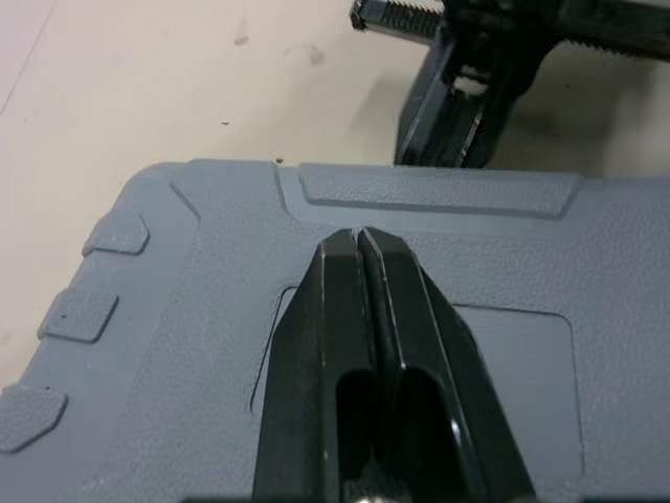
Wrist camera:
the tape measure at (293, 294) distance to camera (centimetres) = Tape measure not visible
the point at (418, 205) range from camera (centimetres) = 10.8
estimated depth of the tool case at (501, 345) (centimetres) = 8.4
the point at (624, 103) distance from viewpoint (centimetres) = 14.5
